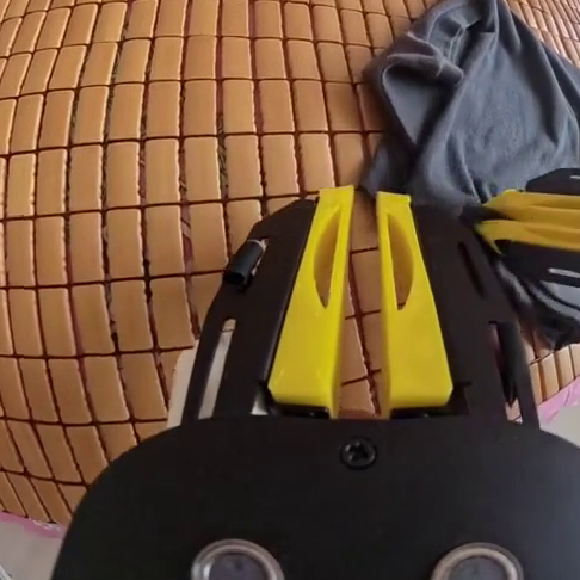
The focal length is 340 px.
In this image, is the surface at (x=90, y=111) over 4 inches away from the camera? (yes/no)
Yes
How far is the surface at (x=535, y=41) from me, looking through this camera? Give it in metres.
0.279 metres
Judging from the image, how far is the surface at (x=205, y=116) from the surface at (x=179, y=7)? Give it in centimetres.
13.2 centimetres
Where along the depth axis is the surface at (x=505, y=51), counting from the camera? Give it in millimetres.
298 millimetres
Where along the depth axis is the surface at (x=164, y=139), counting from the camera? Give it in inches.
10.0 inches
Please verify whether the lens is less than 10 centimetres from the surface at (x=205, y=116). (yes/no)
No
